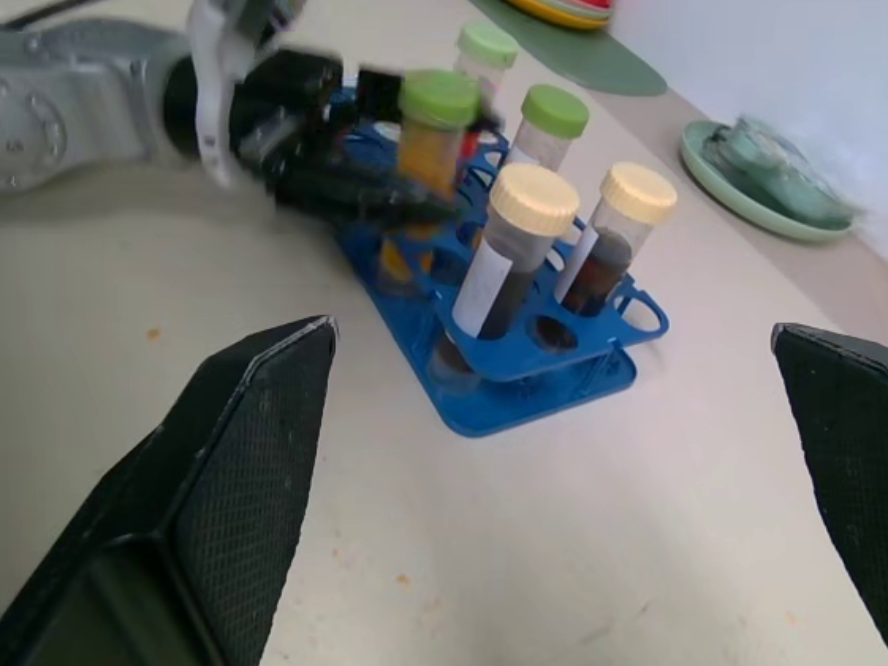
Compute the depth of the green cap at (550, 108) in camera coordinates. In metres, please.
Around 0.325 m.
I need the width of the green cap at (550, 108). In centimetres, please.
3.4 cm or so.
